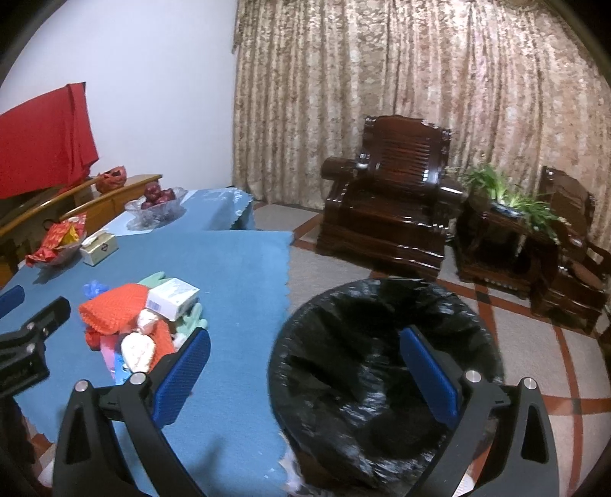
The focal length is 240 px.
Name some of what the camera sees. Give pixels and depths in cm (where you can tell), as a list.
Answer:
- black-lined trash bin (382, 344): 43.0 cm
- plant (508, 199)

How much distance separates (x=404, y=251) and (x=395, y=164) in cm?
78.1

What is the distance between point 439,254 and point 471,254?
1.062ft

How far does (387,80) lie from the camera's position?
4.648 feet

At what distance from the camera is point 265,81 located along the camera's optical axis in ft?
6.264

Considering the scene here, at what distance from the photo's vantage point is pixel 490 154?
1.270m

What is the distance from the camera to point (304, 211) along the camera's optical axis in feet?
7.512

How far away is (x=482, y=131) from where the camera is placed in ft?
4.015

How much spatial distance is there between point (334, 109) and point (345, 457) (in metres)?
2.297

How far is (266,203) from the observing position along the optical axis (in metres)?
2.536

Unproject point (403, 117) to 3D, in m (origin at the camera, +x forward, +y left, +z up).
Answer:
(1.488, -0.770, 1.128)

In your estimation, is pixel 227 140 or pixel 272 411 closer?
pixel 272 411

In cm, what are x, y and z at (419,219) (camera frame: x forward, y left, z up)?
(123.9, -66.3, 23.8)

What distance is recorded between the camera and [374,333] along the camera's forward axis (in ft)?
1.405

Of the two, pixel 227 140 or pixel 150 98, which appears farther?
pixel 227 140

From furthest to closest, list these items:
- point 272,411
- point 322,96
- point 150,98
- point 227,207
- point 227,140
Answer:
point 227,140 → point 322,96 → point 150,98 → point 227,207 → point 272,411

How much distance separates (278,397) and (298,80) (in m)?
2.459

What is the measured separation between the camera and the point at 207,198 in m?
0.982
